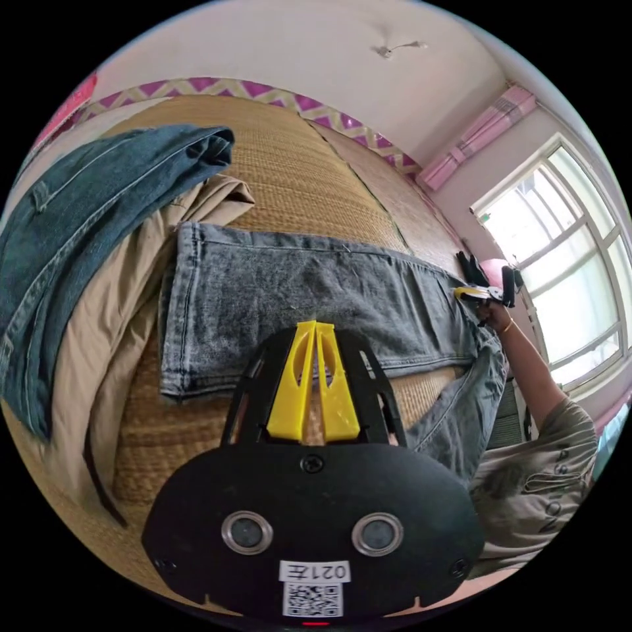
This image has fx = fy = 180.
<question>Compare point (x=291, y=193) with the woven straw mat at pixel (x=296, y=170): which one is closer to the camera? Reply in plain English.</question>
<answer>Closer: point (x=291, y=193)</answer>
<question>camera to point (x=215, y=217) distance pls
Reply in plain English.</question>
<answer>I'd estimate 23.4 cm.</answer>
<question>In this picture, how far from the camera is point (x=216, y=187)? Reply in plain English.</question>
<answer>I'd say 22.6 cm.</answer>
